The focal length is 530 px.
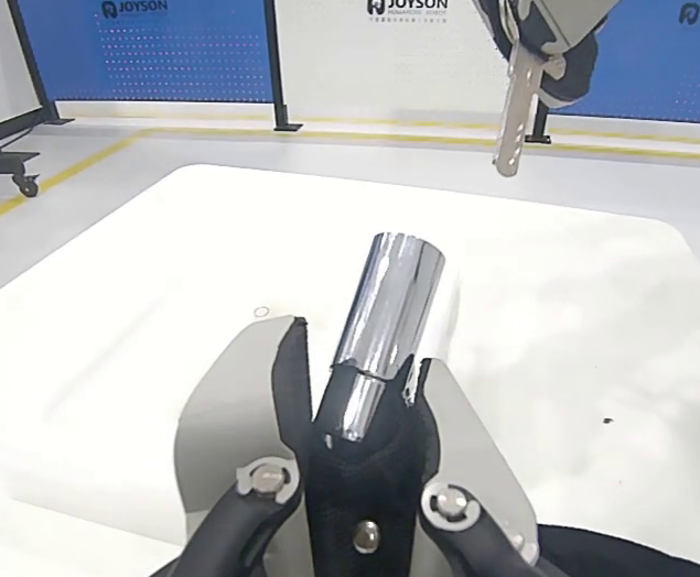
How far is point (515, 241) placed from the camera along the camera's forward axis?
54.8 centimetres

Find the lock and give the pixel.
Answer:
(396, 301)

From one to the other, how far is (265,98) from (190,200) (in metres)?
2.77

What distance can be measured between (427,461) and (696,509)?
0.25m

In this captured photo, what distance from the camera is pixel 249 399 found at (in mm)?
99

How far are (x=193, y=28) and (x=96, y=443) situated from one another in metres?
3.28

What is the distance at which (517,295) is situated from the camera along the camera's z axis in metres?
0.45

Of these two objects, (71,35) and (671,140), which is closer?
(671,140)

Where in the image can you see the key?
[513, 113]

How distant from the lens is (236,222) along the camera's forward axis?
1.836ft

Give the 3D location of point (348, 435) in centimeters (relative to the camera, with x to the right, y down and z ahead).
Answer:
(0.0, 3.1, 10.9)

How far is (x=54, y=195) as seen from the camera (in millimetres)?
2421

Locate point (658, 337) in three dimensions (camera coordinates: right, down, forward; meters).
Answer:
(0.242, 0.037, 0.402)

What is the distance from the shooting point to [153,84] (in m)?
3.29

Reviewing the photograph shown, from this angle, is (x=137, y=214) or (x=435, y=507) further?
(x=137, y=214)

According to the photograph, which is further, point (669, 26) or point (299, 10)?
point (299, 10)

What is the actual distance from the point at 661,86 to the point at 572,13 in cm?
308.3

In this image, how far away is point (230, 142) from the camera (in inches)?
120.24

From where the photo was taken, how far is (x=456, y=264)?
497 millimetres
